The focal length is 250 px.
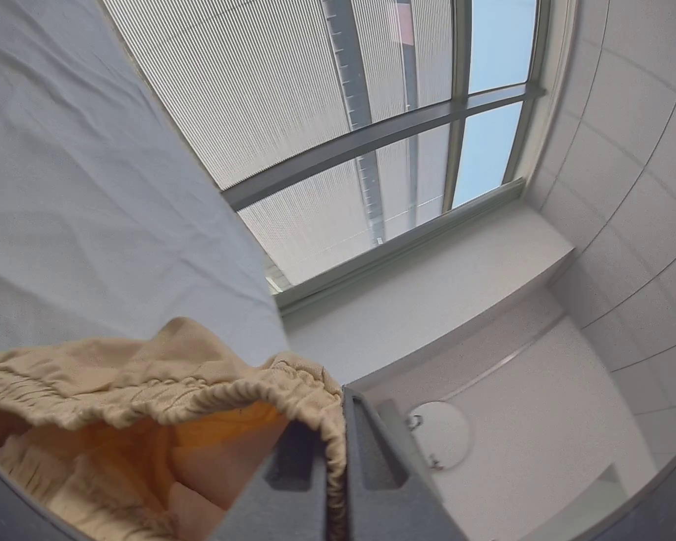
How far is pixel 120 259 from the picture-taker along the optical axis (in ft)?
1.219

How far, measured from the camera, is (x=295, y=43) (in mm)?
890

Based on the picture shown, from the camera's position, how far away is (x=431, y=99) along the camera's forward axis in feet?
4.610

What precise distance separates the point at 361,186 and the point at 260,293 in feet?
3.155

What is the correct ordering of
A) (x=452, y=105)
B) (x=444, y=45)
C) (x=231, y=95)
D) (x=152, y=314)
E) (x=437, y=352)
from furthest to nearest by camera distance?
1. (x=437, y=352)
2. (x=452, y=105)
3. (x=444, y=45)
4. (x=231, y=95)
5. (x=152, y=314)

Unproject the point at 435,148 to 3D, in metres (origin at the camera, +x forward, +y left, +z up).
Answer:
(1.637, -0.699, 0.866)

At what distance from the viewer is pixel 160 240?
20.84 inches

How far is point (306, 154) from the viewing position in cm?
138.7

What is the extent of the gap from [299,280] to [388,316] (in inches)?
30.95

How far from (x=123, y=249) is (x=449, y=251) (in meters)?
2.278

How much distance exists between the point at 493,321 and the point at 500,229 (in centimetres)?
98.2

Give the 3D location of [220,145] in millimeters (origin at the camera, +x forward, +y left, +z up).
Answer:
(1147, 604, 642)

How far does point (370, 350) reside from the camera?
75.49 inches

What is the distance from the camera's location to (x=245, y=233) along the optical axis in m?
1.398

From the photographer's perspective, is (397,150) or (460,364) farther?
(460,364)

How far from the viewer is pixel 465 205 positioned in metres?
2.159

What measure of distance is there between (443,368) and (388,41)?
2.680m

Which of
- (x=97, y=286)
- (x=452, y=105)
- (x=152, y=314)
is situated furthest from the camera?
(x=452, y=105)

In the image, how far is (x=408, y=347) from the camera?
1879mm

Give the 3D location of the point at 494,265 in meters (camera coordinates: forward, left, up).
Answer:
(2.045, -1.384, 0.034)

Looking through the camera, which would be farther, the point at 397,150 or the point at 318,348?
the point at 318,348

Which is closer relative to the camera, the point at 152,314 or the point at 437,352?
the point at 152,314

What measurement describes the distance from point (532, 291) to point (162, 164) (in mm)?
3241
